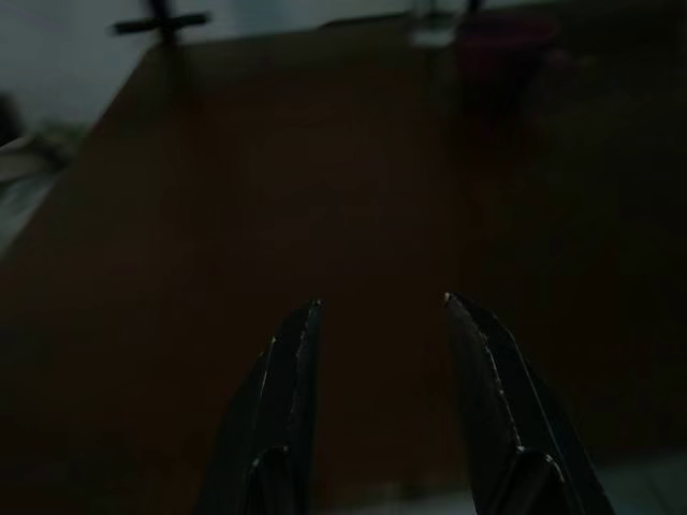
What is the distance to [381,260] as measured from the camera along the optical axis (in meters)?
0.27

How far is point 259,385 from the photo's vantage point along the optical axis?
0.248 feet

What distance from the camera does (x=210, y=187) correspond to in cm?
35.3

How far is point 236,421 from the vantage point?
2.90 inches

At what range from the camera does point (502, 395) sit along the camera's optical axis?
0.242ft

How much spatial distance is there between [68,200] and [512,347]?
15.15 inches

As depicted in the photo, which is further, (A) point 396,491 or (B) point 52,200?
(B) point 52,200

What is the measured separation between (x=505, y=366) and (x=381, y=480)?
10.8cm

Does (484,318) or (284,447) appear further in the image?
(484,318)

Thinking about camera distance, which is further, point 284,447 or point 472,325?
point 472,325

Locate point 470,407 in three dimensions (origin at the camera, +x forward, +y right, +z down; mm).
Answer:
(85, 24, 29)

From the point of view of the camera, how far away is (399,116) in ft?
1.39

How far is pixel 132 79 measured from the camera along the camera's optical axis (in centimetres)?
63.6

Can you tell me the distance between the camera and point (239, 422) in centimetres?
7.3

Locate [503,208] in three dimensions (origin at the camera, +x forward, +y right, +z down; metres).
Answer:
(0.302, 0.107, -0.034)

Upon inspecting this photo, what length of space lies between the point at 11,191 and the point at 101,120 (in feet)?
1.97

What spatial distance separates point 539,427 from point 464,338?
2.6cm
